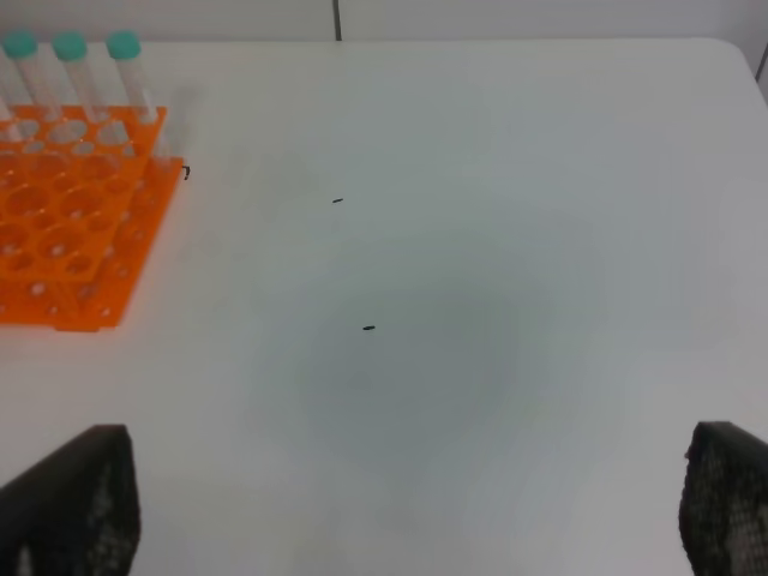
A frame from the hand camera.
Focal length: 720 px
<question>Determine the left-right offset of the rack located at x=60, y=240 from the fingertips. Report lengths in centimetres. Reply in plain English.</question>
<answer>Around 20.6 cm left.</answer>
<question>Along the line the hand is pointing, how far ahead of the fingertips does the rack located at x=60, y=240 lie? Report lengths in centimetres. Reply in plain English.</question>
<answer>33.9 cm in the pointing direction.</answer>
